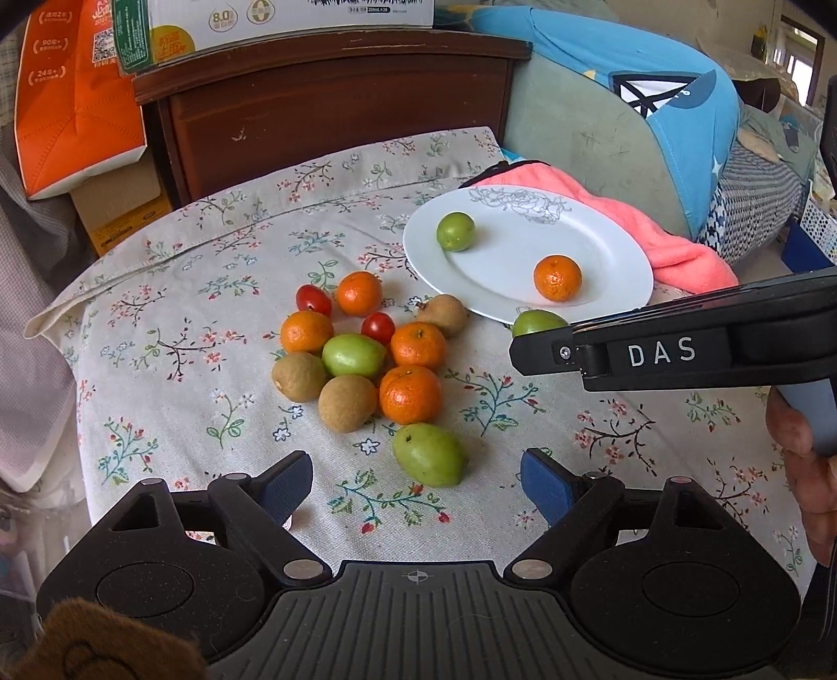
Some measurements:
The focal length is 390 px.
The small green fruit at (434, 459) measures 3 cm across.
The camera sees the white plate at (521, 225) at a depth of 33 cm.
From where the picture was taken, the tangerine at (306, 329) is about 21 cm away.
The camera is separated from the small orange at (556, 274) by 24 cm.
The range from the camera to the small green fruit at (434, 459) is 17 cm.
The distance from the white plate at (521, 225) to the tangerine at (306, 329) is 22 cm.
